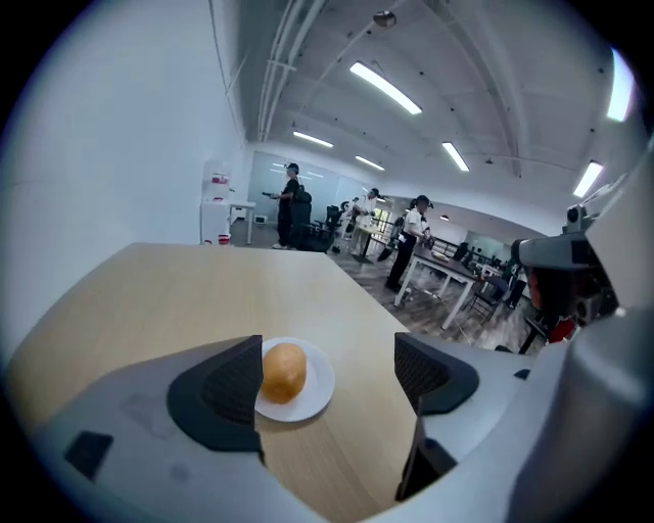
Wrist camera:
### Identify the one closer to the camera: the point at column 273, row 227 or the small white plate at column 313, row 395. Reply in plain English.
Of the point at column 273, row 227 and the small white plate at column 313, row 395, the camera is closer to the small white plate at column 313, row 395.

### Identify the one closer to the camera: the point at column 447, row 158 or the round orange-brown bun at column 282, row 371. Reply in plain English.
Of the point at column 447, row 158 and the round orange-brown bun at column 282, row 371, the camera is closer to the round orange-brown bun at column 282, row 371.

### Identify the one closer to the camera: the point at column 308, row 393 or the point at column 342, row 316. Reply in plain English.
Of the point at column 308, row 393 and the point at column 342, row 316, the camera is closer to the point at column 308, row 393.

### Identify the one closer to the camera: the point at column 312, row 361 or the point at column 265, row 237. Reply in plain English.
Of the point at column 312, row 361 and the point at column 265, row 237, the camera is closer to the point at column 312, row 361.

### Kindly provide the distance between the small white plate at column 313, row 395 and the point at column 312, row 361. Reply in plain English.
Between the small white plate at column 313, row 395 and the point at column 312, row 361, the distance is 6.4 cm.

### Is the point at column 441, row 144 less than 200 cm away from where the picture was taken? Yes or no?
No

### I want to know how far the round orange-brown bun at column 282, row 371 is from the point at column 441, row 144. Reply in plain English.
The distance from the round orange-brown bun at column 282, row 371 to the point at column 441, row 144 is 504.0 cm.

